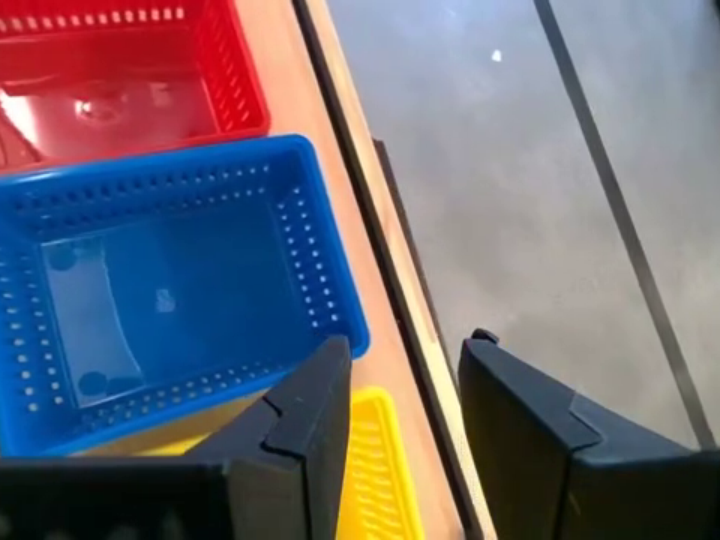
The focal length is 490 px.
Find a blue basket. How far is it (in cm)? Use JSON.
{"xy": [158, 282], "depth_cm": 27.9}
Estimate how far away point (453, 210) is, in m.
1.41
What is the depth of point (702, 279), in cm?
173.9
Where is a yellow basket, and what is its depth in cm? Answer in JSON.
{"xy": [377, 504], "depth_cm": 26.5}
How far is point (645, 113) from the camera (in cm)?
179.4
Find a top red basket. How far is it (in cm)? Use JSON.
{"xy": [30, 83], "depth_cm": 29.3}
